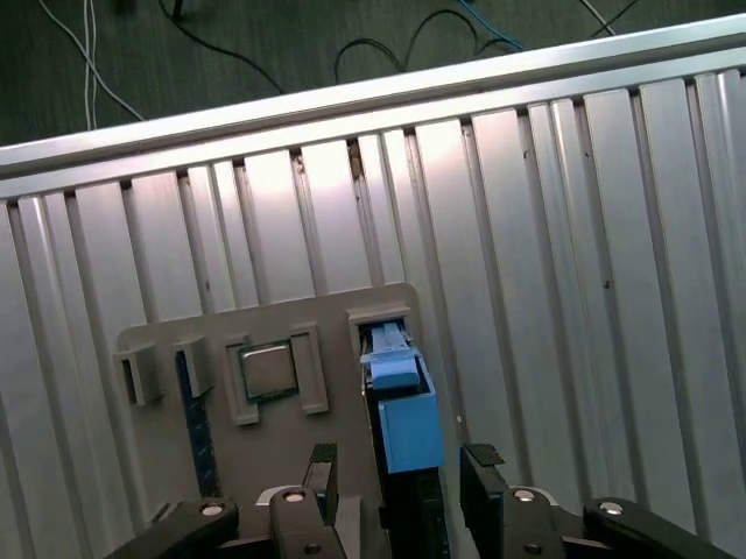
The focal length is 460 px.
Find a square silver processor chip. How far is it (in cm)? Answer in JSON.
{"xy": [266, 370], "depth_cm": 30.6}
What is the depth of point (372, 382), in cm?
16.5
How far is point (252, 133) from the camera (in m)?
0.328
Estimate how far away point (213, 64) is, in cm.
113.7
